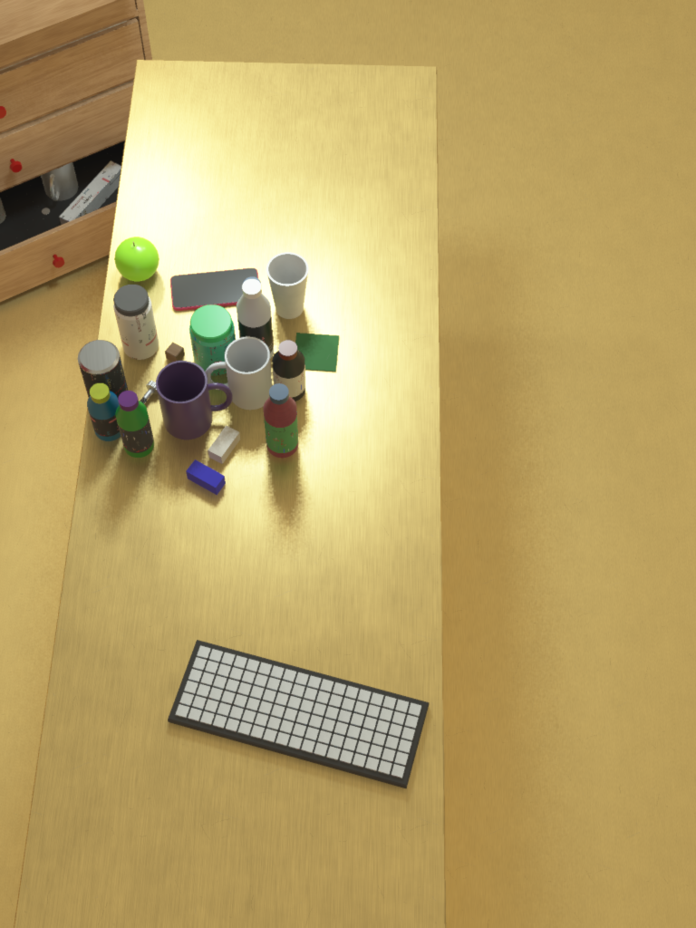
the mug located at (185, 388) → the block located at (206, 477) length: 0.5 feet
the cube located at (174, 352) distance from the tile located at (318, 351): 0.8 feet
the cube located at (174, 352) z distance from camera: 7.5 feet
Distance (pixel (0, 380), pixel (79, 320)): 0.8 feet
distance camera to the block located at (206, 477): 7.1 feet
